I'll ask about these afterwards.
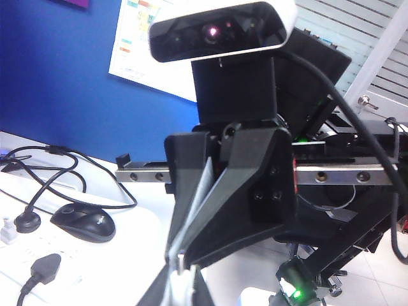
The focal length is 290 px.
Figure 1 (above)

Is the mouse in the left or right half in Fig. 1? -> left
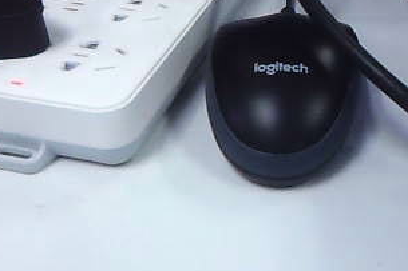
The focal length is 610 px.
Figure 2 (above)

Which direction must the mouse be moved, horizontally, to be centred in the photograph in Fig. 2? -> left
